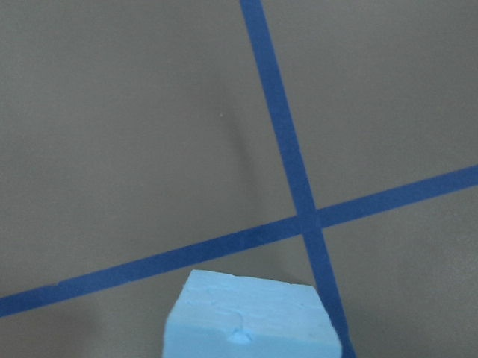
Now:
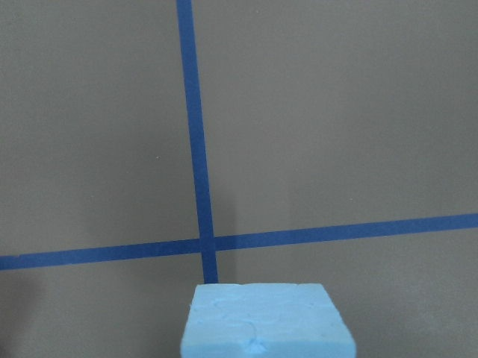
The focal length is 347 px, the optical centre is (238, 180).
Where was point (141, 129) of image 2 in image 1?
[191, 81]
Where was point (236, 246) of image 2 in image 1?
[347, 217]
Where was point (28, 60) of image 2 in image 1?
[22, 16]
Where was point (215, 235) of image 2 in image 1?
[316, 207]
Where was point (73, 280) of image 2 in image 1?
[136, 303]
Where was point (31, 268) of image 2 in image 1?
[78, 298]
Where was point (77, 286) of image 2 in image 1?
[143, 310]
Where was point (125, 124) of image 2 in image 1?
[167, 79]
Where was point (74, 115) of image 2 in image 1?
[97, 80]
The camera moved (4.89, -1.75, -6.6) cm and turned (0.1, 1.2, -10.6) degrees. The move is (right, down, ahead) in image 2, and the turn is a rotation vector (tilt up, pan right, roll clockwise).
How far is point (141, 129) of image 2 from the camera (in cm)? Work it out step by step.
Match in image 1: (191, 81)
Lens distortion: small
Corrected for the turn = (191, 81) rotated by (-0.1, -1.2, 10.6) degrees = (203, 74)
Shift in x = 203 - 141 = 62 px
Pixels from centre = 203 - 238 = -35 px
Depth = (focal length · move right - pixels from centre · move ahead) / shift = (347 · 4.89 - (-35) · (-6.6)) / 62 = (1696.83 - 231) / 62 = 1465.83 / 62 = 23.6 cm
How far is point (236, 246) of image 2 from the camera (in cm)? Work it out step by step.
Match in image 1: (347, 217)
Lens distortion: small
Corrected for the turn = (347, 217) rotated by (-0.1, -1.2, 10.6) degrees = (330, 236)
Shift in x = 330 - 236 = 94 px
Pixels from centre = 330 - 238 = 92 px
Depth = (focal length · move right - pixels from centre · move ahead) / shift = (347 · 4.89 - 92 · (-6.6)) / 94 = (1696.83 - (-607.2)) / 94 = 2304.03 / 94 = 24.5 cm
